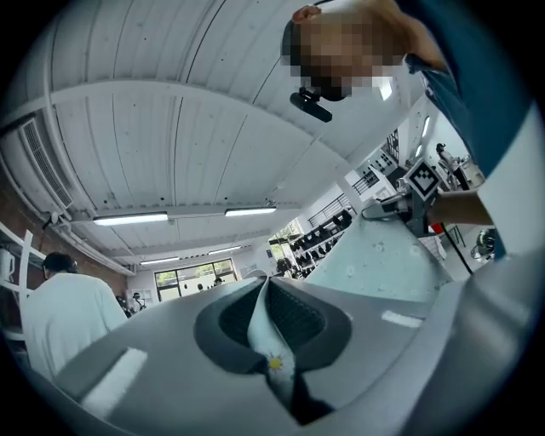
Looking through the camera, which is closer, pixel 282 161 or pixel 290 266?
pixel 282 161

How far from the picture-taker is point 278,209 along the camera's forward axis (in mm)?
3452

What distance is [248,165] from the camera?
201.0 cm

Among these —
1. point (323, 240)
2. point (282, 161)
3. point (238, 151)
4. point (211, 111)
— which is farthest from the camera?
point (323, 240)

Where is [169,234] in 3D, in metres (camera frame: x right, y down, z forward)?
(-2.585, 0.465, 2.765)

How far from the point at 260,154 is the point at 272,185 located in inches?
36.04

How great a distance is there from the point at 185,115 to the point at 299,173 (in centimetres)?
230.9

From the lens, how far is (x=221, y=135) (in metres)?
1.399

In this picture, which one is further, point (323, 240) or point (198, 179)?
point (323, 240)

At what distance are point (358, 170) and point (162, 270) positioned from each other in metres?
13.196

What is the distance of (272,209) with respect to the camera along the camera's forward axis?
9.529ft

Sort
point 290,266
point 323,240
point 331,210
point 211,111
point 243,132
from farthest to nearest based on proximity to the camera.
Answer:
1. point 331,210
2. point 290,266
3. point 323,240
4. point 243,132
5. point 211,111

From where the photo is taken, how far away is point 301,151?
215.1 centimetres

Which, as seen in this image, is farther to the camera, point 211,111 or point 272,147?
point 272,147

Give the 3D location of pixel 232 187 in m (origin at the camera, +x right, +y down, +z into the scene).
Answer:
(-0.703, -0.538, 2.321)

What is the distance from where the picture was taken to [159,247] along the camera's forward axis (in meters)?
3.010

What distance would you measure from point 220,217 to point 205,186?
3.998 feet

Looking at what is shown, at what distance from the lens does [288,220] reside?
4.685 metres

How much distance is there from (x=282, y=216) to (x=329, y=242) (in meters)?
2.098

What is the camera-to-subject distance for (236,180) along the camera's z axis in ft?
7.248

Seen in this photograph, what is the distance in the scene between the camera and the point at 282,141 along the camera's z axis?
5.993 feet

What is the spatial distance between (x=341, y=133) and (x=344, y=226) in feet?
6.297

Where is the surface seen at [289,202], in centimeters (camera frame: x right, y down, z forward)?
(58.2, -42.6, 379.3)
